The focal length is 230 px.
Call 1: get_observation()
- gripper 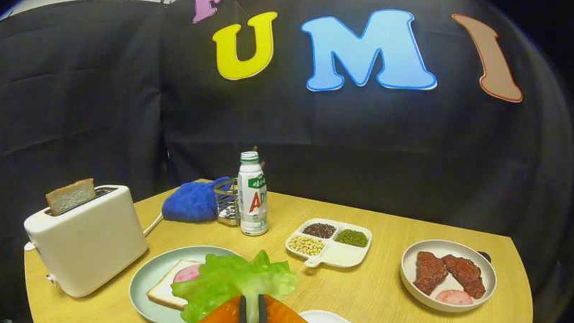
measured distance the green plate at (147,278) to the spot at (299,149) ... 0.566 meters
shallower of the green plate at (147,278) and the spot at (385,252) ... the green plate at (147,278)
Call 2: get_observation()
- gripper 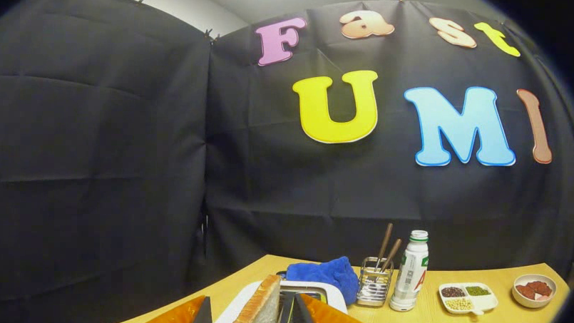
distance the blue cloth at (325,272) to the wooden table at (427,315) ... 0.281 meters
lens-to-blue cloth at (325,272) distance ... 0.476 meters
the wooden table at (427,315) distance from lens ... 0.322 meters
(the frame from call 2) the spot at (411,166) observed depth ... 0.662 meters
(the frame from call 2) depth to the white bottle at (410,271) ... 0.373 meters
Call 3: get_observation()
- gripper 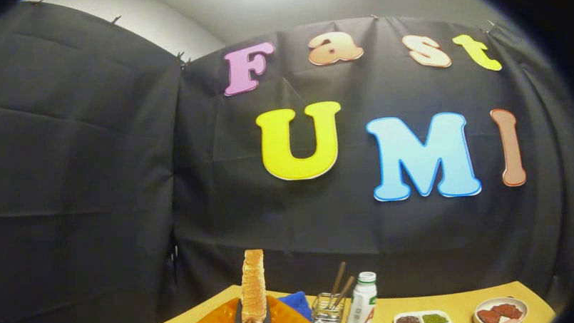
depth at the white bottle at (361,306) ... 0.374 meters
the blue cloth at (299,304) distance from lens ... 0.473 meters
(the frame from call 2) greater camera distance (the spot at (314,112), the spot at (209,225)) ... the spot at (209,225)
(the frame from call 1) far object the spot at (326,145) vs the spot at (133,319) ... the spot at (326,145)
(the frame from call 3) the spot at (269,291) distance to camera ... 0.712 meters
